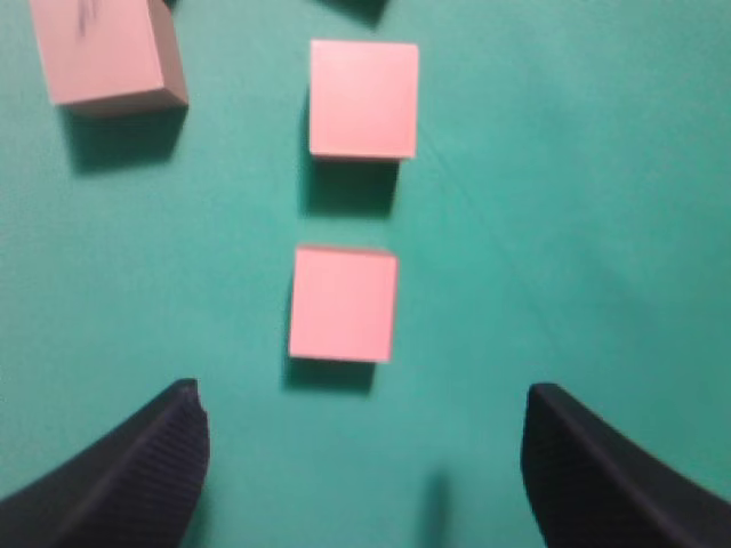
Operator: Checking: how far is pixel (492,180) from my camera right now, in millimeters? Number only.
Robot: 191
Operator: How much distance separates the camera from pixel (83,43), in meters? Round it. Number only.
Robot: 0.15
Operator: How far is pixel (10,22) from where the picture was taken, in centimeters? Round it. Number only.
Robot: 17
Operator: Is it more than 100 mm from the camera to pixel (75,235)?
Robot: yes
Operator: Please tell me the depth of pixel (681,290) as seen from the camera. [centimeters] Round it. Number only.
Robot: 20
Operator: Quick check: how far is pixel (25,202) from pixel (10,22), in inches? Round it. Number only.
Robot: 2
